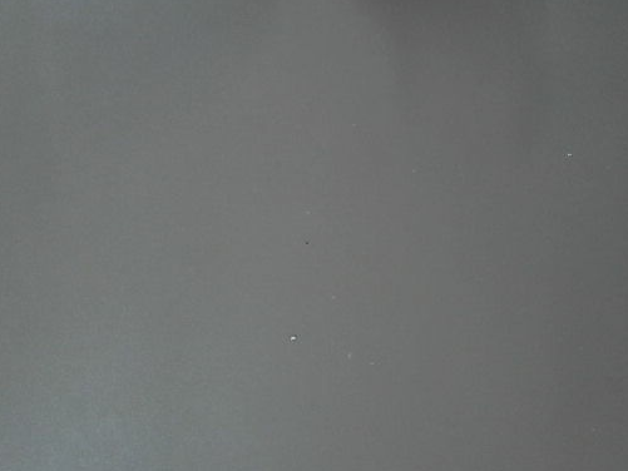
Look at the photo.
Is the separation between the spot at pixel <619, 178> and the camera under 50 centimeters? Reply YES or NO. YES
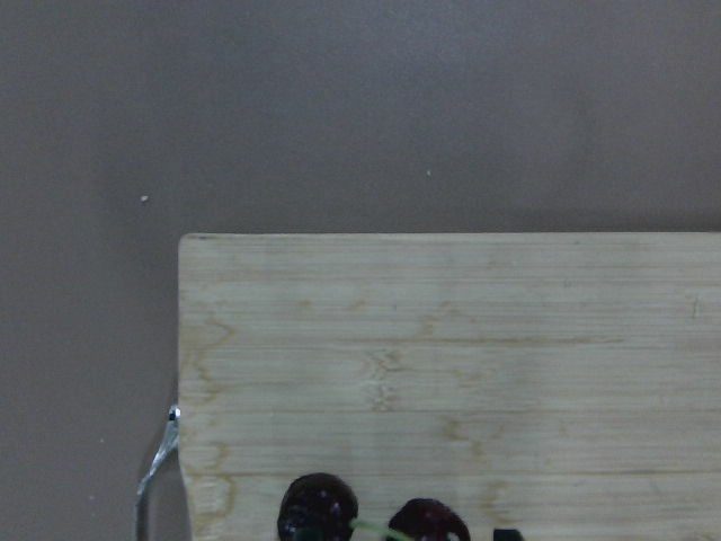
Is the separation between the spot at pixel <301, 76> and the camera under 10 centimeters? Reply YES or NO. NO
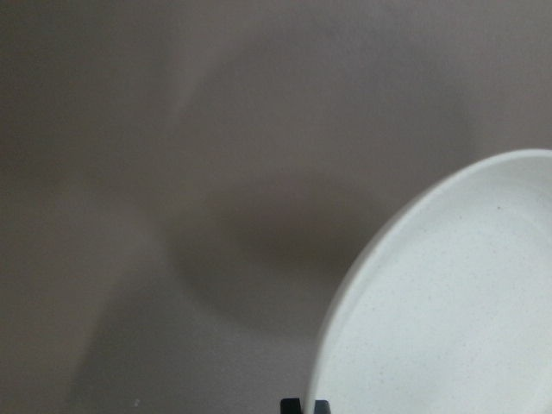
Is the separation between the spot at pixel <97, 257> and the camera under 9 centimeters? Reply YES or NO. NO
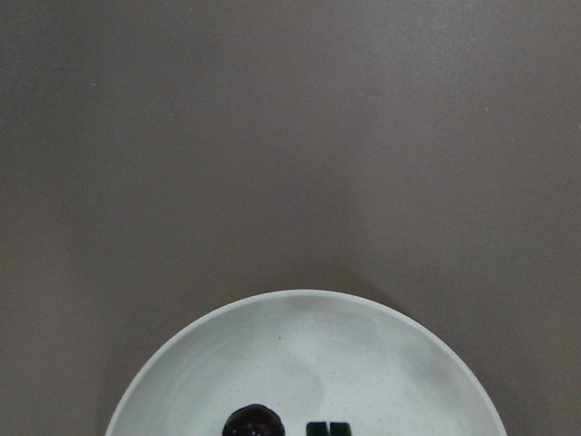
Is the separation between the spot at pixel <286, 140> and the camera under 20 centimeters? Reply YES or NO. NO
